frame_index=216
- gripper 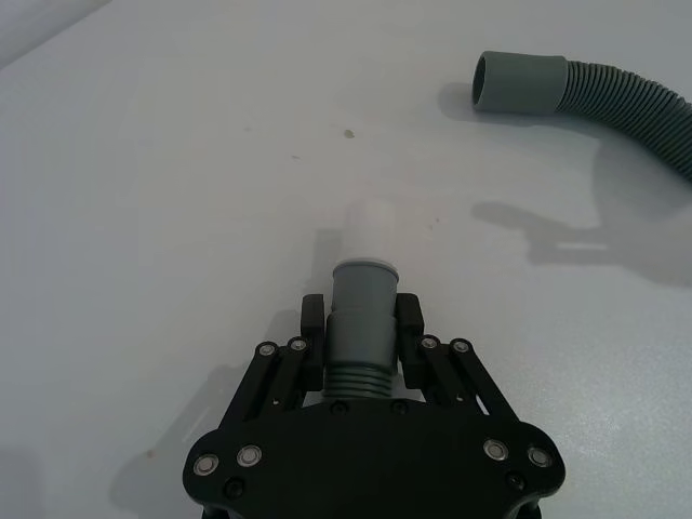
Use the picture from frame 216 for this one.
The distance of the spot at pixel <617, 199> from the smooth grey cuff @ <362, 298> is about 14.2 cm.
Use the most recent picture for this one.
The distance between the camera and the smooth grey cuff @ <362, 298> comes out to 15.8 cm.
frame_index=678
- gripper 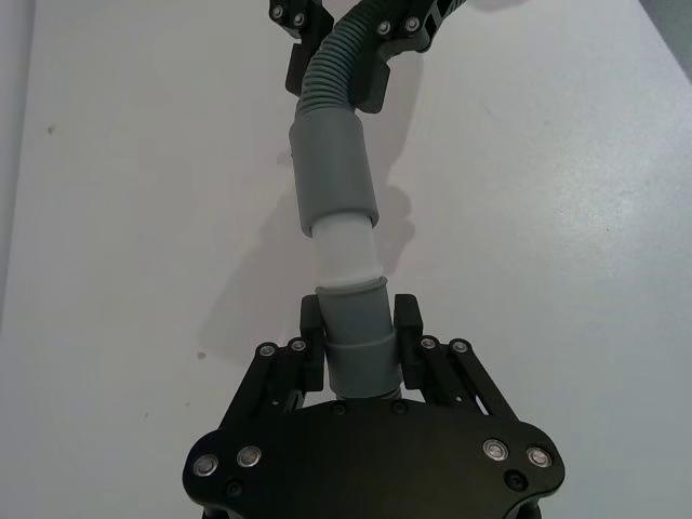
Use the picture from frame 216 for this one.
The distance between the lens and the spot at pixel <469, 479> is 8.9 cm.
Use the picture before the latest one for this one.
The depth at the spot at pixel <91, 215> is 17.2 cm.
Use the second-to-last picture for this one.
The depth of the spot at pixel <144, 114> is 19.8 cm.
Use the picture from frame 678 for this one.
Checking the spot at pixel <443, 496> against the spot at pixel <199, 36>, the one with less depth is the spot at pixel <443, 496>.
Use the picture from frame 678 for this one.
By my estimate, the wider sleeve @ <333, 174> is 15.3 cm from the camera.
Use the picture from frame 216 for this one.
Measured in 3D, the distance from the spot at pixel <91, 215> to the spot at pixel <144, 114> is 5.8 cm.
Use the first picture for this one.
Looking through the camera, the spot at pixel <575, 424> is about 15.2 cm away.
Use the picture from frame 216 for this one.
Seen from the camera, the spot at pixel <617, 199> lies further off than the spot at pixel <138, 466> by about 7.2 cm.
